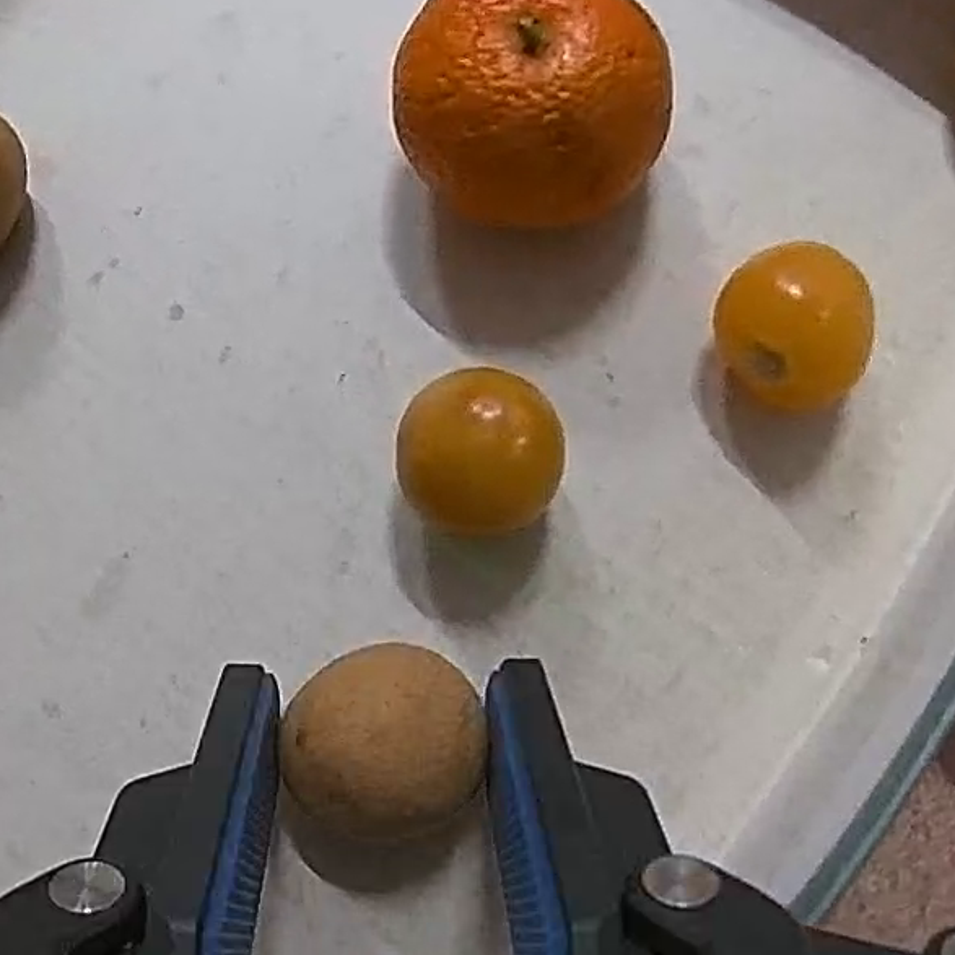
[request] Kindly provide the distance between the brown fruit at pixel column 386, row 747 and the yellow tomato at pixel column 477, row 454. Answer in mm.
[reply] Approximately 35 millimetres.
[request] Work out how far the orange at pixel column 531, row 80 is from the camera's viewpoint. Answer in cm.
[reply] Close to 11.1 centimetres.
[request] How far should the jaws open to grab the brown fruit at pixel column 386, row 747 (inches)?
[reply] Just about 1.0 inches.
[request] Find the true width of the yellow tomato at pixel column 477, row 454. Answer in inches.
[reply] Somewhere near 0.8 inches.
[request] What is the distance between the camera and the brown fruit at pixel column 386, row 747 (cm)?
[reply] That's 10.8 centimetres.
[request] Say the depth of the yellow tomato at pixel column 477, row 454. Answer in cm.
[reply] About 11.4 centimetres from the camera.
